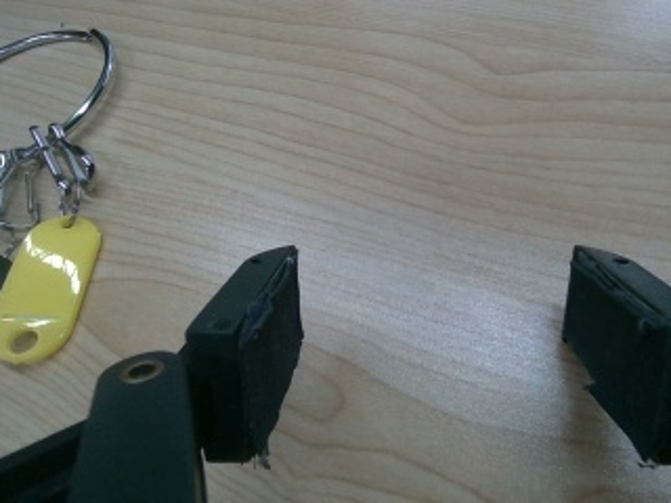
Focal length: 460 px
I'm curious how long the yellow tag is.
0.05 m.

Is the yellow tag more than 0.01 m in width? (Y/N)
Y.

